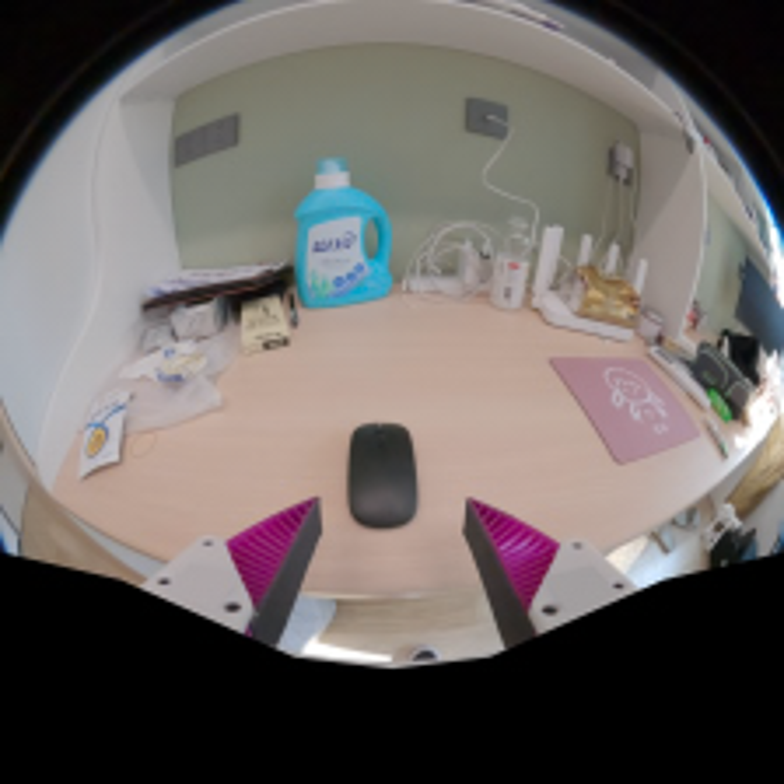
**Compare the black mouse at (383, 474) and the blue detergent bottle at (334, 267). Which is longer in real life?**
The blue detergent bottle

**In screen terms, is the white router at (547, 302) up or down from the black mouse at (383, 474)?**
Up

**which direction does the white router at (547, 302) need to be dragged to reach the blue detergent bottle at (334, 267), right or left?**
Left

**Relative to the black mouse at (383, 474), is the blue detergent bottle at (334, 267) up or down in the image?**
Up

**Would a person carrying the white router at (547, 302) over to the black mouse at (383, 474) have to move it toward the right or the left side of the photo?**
Left

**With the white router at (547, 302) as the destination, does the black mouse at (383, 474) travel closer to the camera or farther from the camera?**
Farther

